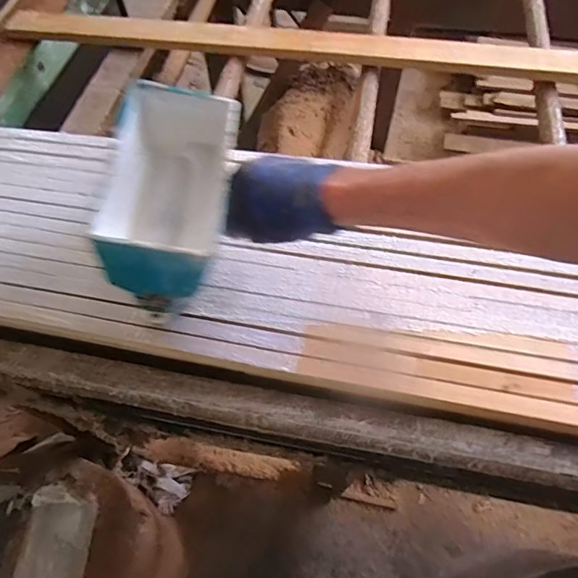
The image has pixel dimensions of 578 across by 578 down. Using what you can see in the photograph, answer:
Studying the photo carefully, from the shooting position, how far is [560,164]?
28.6cm

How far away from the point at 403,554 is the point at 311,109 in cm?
115.4

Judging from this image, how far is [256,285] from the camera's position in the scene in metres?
0.51

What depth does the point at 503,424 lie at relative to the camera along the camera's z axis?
1.507 ft

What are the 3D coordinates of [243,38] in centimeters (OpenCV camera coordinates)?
(-8.5, -46.4, 84.0)

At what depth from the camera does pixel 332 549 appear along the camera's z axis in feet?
3.86

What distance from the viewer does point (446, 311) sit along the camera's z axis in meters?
0.49

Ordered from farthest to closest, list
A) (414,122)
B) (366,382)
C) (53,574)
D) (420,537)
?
(414,122), (420,537), (53,574), (366,382)

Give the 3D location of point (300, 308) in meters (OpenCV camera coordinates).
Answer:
(0.012, 0.021, 0.499)

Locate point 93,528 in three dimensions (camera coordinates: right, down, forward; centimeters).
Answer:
(-34.8, 42.7, 80.8)

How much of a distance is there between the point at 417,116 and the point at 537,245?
6.252 ft

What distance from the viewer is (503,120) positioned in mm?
1925

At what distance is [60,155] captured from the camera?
2.056 feet

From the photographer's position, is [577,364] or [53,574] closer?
[577,364]

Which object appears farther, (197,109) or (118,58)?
(118,58)

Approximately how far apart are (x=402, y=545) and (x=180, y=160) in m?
1.14

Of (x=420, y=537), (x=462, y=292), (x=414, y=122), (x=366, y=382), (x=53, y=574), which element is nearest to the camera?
(x=366, y=382)

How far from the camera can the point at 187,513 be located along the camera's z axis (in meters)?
1.20

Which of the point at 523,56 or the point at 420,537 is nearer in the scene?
the point at 523,56

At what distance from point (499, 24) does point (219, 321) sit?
3.789 feet

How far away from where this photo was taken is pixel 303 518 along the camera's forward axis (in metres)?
1.23

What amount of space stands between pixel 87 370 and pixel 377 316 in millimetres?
327

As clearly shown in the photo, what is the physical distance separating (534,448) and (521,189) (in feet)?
0.94
